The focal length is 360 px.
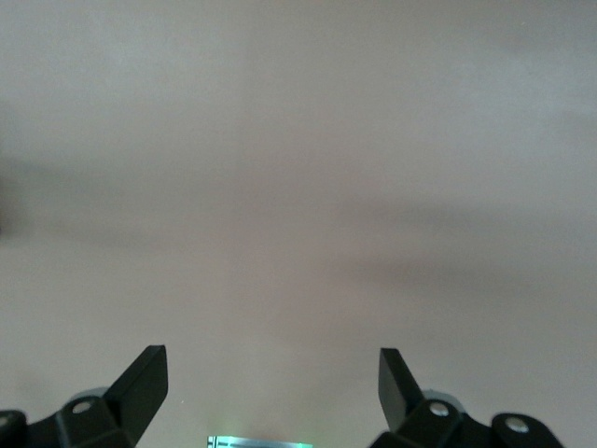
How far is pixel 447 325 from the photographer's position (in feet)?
1.916

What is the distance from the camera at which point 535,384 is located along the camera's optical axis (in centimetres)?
61.6

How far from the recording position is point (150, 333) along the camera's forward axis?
0.591 m

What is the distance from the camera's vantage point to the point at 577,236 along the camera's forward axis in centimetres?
54.0

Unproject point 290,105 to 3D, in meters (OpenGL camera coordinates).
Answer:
(-0.014, 0.162, -0.488)

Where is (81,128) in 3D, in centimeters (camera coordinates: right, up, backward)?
(-30.5, 13.5, -49.7)

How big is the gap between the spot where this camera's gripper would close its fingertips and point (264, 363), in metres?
0.478

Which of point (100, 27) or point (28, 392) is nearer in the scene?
point (100, 27)

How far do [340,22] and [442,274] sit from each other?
38.9 centimetres

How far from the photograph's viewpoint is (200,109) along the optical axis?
1.606 feet

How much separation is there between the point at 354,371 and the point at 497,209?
0.346 metres

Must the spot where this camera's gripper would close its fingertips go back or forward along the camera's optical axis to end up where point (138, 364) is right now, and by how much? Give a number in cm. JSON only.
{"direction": "back", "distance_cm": 3.4}

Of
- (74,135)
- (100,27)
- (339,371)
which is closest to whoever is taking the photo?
(100,27)

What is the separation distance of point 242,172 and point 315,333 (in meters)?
0.285

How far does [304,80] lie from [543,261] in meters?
0.451

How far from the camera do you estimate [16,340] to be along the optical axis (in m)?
0.596

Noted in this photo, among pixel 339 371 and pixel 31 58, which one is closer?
pixel 31 58

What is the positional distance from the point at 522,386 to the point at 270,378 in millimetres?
435

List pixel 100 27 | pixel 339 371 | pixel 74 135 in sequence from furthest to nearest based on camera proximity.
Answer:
pixel 339 371, pixel 74 135, pixel 100 27

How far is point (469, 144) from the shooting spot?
1.646 feet

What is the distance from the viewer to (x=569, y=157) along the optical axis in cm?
50.7

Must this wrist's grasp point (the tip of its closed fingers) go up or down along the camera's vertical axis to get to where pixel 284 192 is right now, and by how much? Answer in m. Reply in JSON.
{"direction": "up", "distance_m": 0.107}

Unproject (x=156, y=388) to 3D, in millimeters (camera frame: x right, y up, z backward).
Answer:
(-56, -64, -140)

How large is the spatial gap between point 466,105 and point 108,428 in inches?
20.64

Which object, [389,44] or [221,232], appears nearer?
[389,44]

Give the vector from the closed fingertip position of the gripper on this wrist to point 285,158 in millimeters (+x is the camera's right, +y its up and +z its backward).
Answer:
(-10, 154, -345)

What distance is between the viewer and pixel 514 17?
45.6cm
